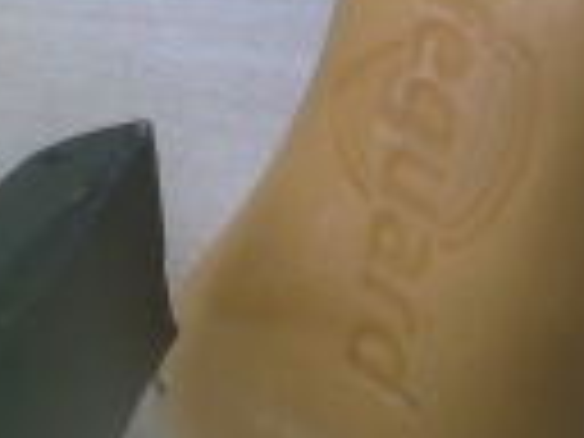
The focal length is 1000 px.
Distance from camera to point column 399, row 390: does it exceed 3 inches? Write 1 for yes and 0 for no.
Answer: 1
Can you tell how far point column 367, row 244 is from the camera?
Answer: 4.1 inches
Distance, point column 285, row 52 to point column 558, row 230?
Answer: 2.2 inches
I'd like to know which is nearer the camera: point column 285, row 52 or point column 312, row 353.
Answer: point column 312, row 353
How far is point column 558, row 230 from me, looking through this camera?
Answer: 4.0 inches
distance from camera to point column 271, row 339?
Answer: 4.2 inches
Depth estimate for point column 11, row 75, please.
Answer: 6.2 inches
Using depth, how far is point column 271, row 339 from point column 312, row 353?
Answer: 0.2 inches
